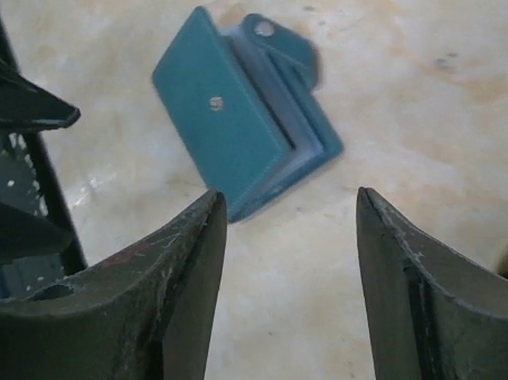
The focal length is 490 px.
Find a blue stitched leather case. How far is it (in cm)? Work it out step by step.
Pixel: (235, 75)
Edges: (201, 8), (295, 183)
Size in pixels = √((295 - 201)² + (183 - 8)²) = 199 px
Physical size ≈ 11.0 cm
Distance from the camera = focal length · physical size / size in pixels = 490 · 11.0 / 199 = 27.1 cm
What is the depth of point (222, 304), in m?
0.286
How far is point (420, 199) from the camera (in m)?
0.250
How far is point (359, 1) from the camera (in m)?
0.277
